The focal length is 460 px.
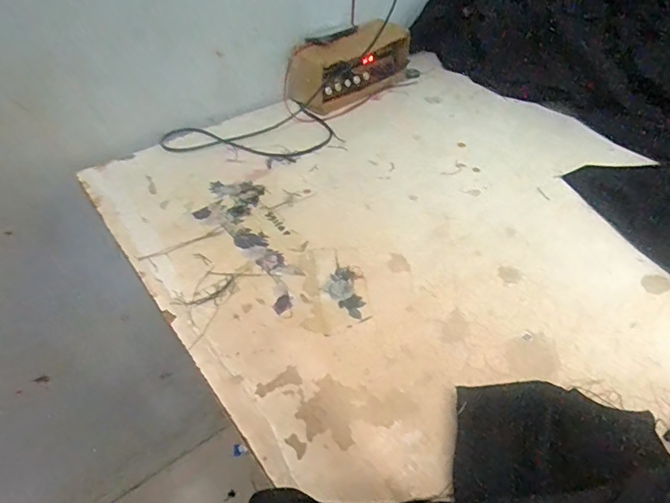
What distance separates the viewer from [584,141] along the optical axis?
599mm

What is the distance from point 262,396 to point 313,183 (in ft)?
0.906

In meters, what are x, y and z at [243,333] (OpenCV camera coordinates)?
(-0.081, 0.072, 0.407)

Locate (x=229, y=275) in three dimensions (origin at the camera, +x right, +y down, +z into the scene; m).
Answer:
(-0.104, 0.024, 0.457)

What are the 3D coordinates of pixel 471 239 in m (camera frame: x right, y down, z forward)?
(0.143, -0.013, 0.483)

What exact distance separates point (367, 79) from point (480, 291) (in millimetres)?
415

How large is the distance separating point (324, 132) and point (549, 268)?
0.342m

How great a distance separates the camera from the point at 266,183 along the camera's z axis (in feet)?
1.847

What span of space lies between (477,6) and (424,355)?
638mm

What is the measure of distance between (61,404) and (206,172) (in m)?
0.501

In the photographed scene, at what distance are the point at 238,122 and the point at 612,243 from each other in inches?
19.63

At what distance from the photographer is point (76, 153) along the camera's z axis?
2.168ft

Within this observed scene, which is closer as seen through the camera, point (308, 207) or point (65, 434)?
point (308, 207)

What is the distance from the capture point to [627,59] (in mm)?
619

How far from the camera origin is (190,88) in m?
0.648

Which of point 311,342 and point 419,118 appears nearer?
point 311,342

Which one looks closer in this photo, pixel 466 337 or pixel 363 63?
pixel 466 337

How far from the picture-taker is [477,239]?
0.482m

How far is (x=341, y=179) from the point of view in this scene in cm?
55.9

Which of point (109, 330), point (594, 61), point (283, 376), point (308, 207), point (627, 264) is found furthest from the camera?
point (109, 330)

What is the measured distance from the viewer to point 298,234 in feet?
1.636

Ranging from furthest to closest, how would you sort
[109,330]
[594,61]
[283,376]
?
[109,330]
[594,61]
[283,376]

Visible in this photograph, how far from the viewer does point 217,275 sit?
18.06 inches
